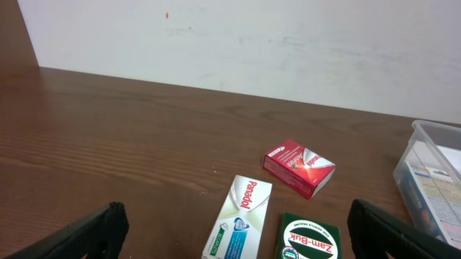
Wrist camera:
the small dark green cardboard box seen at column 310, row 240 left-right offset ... right: 3 in
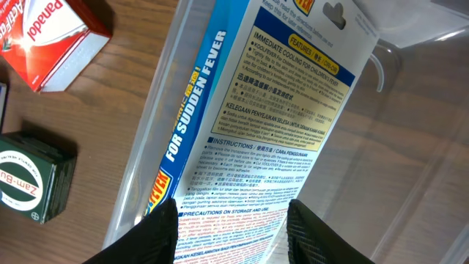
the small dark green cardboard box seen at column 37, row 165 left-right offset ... left: 7 in
